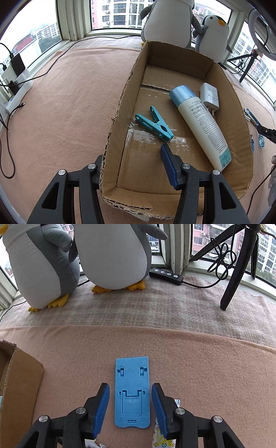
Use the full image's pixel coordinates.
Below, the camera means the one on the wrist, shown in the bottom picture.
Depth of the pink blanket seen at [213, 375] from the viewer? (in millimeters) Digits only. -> 127
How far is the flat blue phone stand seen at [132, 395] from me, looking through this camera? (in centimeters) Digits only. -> 12.3
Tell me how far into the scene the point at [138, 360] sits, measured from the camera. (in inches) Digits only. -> 5.6
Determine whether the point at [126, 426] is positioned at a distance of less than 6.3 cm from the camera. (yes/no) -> no
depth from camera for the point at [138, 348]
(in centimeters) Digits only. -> 15.8
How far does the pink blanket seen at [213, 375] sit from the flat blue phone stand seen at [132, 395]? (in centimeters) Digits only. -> 9.6
